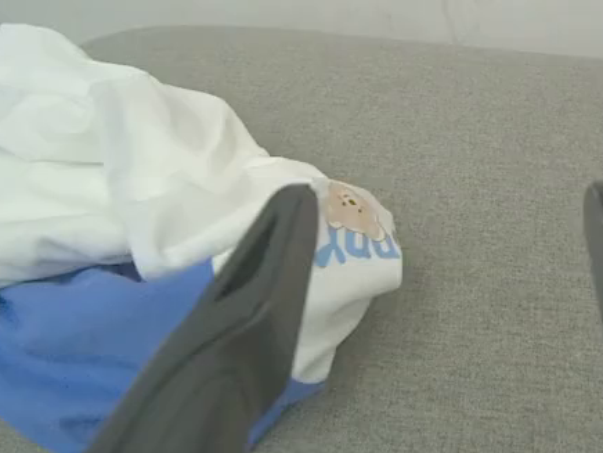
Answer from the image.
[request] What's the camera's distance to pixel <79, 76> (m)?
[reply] about 0.357 metres
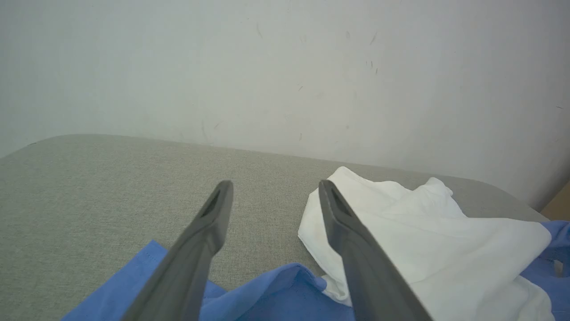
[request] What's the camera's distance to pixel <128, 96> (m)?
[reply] about 0.528 metres
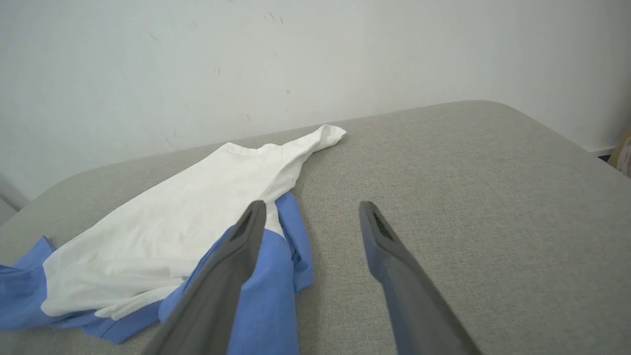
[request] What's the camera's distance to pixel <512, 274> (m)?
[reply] about 0.196 metres
